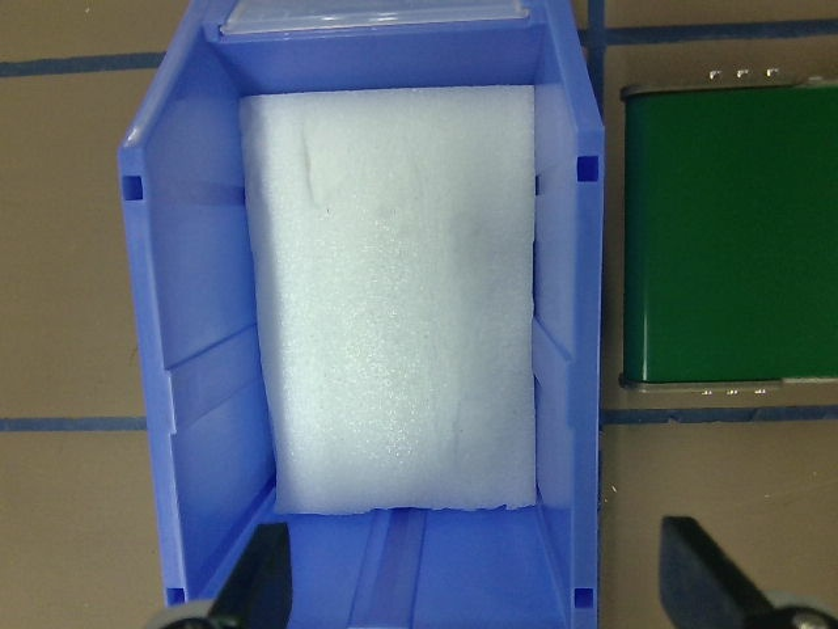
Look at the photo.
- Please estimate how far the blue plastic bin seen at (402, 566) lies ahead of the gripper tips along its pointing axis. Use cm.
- roughly 16.5 centimeters
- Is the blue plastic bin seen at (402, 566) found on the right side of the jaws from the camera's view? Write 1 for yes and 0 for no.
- 0
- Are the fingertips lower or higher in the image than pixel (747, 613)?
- higher
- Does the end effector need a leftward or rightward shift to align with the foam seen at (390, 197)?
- left
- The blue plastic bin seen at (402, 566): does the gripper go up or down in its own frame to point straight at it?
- down
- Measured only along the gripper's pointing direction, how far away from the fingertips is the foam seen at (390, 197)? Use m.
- roughly 0.212 meters
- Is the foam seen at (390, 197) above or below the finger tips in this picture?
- above
